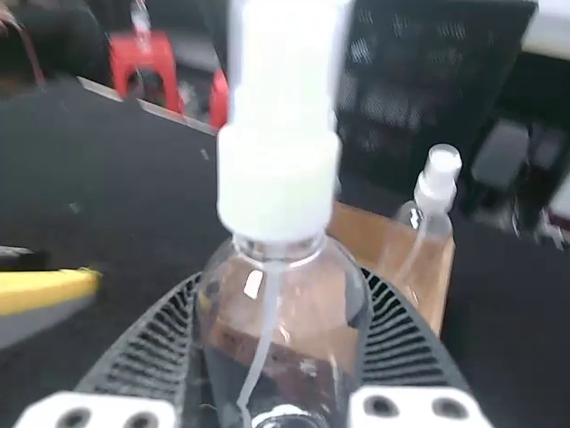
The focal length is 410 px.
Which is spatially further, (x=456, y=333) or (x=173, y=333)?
(x=456, y=333)

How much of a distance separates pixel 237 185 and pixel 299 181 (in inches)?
0.49

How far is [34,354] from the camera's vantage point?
28.6 centimetres

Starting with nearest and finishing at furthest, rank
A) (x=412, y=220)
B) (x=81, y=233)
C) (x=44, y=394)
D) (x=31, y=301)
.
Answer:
(x=31, y=301) → (x=44, y=394) → (x=412, y=220) → (x=81, y=233)

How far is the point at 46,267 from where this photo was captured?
347mm

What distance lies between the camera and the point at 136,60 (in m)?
1.31

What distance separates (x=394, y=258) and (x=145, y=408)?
0.30 metres

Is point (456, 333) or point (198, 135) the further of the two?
point (198, 135)

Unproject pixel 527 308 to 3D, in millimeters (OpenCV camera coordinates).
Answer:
(200, 78, 343)

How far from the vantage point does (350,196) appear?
449 millimetres

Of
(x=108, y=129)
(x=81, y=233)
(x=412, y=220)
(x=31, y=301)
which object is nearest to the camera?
(x=31, y=301)

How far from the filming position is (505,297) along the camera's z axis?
0.35 m

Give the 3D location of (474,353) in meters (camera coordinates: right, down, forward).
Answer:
(0.139, 0.102, 0.305)

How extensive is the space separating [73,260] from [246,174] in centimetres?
33.0

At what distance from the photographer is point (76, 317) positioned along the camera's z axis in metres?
0.31

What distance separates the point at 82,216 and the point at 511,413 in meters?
0.39

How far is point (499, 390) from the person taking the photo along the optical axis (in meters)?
0.28

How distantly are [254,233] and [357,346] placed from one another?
0.123ft

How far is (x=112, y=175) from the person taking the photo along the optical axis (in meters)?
0.46

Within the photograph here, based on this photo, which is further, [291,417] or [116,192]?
[116,192]

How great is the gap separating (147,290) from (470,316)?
0.26 meters

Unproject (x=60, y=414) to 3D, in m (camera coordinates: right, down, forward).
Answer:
(-0.039, 0.035, 0.072)

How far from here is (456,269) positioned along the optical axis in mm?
372
